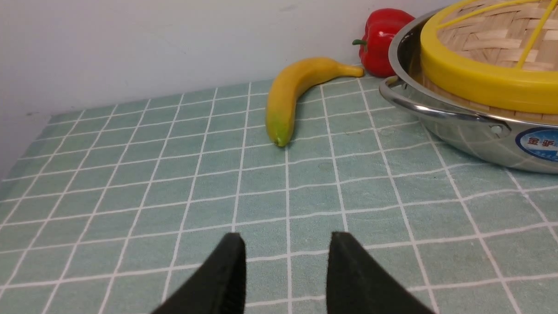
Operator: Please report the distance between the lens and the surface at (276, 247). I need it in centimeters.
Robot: 32.2cm.
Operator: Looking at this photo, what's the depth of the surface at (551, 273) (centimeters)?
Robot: 27.2cm.
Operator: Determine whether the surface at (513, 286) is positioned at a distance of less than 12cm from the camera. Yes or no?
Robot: No.
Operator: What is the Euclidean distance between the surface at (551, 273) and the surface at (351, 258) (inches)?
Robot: 9.6in.
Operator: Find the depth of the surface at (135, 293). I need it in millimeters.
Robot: 307mm.
